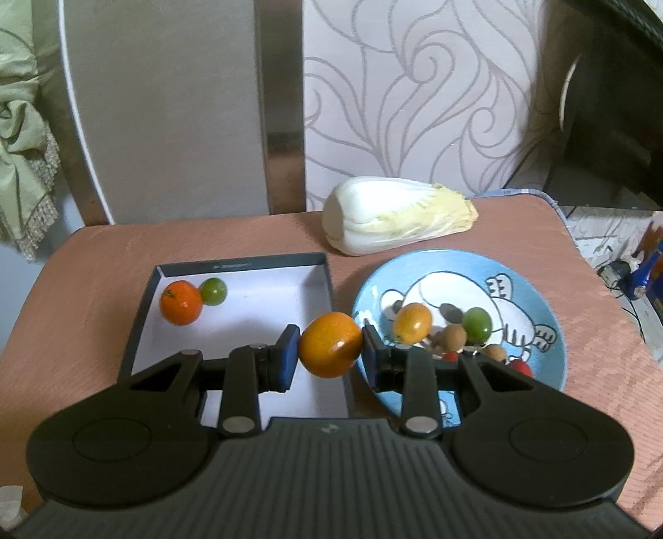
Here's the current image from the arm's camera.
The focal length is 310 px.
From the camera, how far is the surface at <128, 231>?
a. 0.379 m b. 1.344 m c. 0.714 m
a. 0.379 m
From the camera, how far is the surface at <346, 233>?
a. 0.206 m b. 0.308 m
b. 0.308 m
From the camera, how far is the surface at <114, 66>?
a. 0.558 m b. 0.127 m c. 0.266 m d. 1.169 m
c. 0.266 m
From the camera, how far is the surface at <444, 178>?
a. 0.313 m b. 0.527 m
b. 0.527 m
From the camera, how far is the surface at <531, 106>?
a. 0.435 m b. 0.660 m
a. 0.435 m
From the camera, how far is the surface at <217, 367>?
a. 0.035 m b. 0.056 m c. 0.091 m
c. 0.091 m
